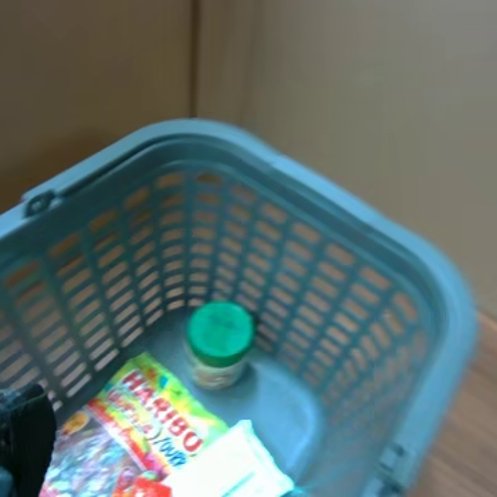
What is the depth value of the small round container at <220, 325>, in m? 0.450 m.
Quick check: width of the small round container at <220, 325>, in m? 0.062 m.
